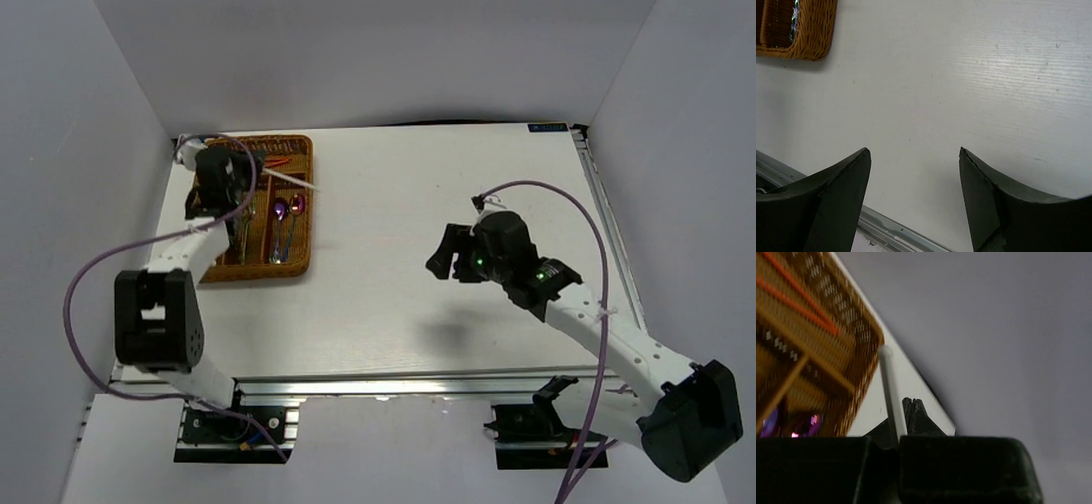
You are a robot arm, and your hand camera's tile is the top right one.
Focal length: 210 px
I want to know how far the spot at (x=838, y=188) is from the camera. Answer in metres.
about 0.092 metres
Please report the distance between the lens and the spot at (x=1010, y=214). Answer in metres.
about 0.064 metres
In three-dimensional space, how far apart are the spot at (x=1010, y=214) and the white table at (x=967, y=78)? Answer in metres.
about 0.234 metres
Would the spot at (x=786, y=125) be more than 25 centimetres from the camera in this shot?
yes
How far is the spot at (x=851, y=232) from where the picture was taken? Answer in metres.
about 0.111 metres
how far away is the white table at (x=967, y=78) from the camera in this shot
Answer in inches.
about 10.9 inches
